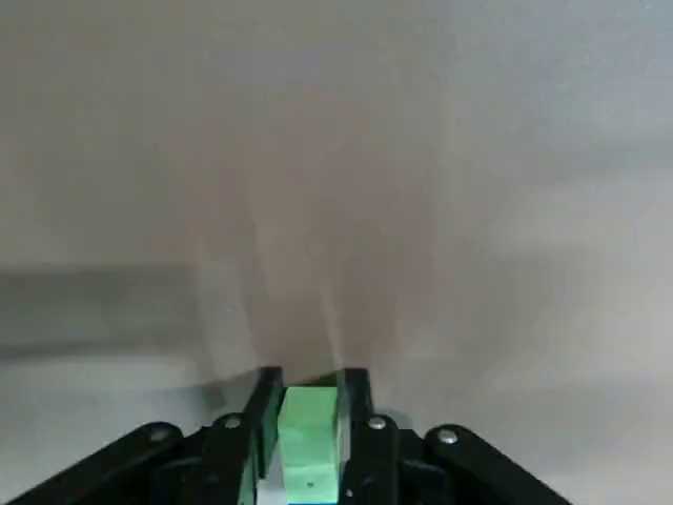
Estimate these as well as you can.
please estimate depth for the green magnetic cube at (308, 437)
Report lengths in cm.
12.9
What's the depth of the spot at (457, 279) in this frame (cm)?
14.3
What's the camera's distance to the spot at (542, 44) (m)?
0.114
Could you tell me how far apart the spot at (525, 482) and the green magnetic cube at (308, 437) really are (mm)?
66
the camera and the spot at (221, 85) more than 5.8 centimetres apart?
Yes.
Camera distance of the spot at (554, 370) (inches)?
6.0
